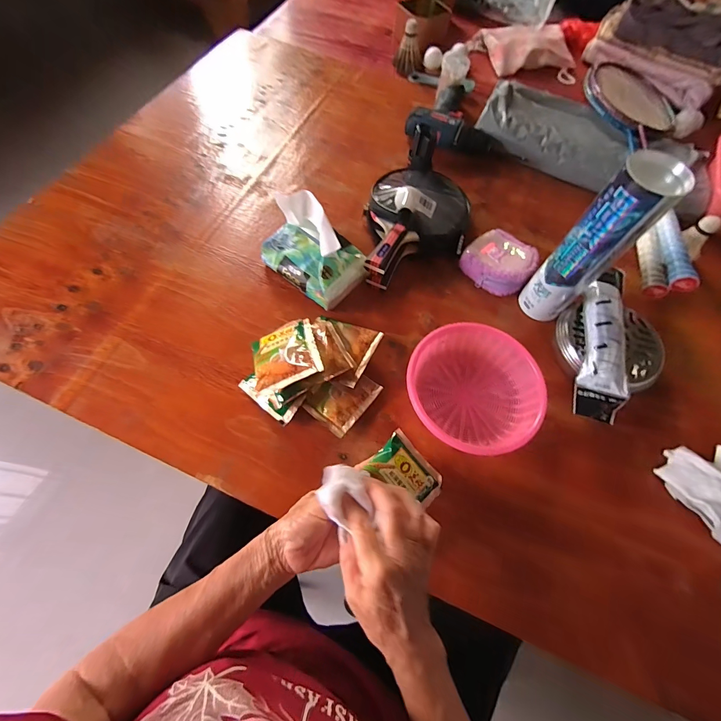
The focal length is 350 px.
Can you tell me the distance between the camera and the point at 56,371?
47.4 cm

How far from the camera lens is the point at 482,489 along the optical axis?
431mm

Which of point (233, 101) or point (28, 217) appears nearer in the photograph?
point (28, 217)

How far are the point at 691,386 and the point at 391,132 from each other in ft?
2.262

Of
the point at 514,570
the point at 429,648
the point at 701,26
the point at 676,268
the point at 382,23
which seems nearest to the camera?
the point at 429,648

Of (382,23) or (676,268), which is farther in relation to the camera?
(382,23)

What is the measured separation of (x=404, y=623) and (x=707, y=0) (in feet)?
3.795

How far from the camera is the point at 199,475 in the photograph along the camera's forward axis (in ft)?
1.380

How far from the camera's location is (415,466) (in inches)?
15.53

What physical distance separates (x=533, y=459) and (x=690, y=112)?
2.744 feet

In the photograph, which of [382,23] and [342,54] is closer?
[342,54]

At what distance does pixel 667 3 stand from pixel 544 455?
94.4 centimetres

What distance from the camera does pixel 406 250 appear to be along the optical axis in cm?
57.0

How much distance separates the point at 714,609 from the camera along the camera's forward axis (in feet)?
1.279

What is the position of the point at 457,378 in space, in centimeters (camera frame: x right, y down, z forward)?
(13.5, 2.5, 49.2)

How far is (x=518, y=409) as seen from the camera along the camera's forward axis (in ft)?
1.514

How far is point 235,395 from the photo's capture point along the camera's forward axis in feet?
1.526

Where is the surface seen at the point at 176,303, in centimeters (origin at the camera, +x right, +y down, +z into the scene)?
(-27.3, -8.5, 52.4)

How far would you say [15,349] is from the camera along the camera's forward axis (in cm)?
48.5

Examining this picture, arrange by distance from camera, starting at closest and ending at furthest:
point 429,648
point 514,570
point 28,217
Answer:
point 429,648, point 514,570, point 28,217

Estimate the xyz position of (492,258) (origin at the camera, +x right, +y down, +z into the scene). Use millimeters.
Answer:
(209, -162, 559)

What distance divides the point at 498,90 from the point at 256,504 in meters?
0.873

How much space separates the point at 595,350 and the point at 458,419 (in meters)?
0.200
